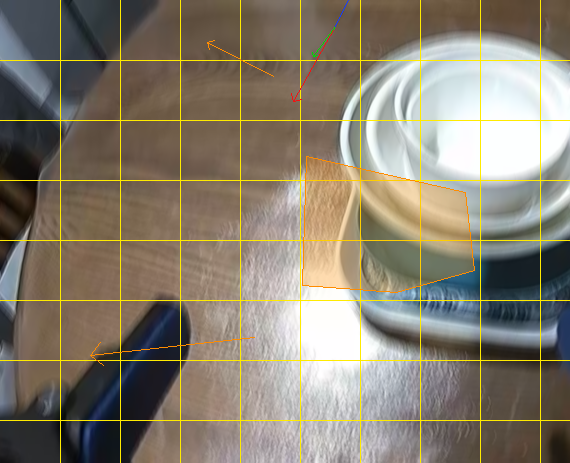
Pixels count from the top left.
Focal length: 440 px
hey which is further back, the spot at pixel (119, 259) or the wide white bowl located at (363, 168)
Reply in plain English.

That's the spot at pixel (119, 259).

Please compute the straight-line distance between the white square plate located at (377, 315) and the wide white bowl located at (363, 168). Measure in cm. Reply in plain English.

It's about 7.3 centimetres.

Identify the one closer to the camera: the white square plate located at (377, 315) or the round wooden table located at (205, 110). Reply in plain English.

The white square plate is the nearer one.

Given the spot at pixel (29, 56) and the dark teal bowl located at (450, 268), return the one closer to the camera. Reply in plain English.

Pretty sure it's the dark teal bowl located at (450, 268).

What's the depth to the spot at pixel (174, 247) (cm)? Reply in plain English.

I'd say 29.6 centimetres.

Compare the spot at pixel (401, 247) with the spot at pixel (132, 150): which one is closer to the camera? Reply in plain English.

The spot at pixel (401, 247), by the look of it.

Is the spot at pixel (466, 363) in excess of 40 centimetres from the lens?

No.

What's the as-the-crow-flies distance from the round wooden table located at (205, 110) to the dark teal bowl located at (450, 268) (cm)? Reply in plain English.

Close to 23.4 centimetres.

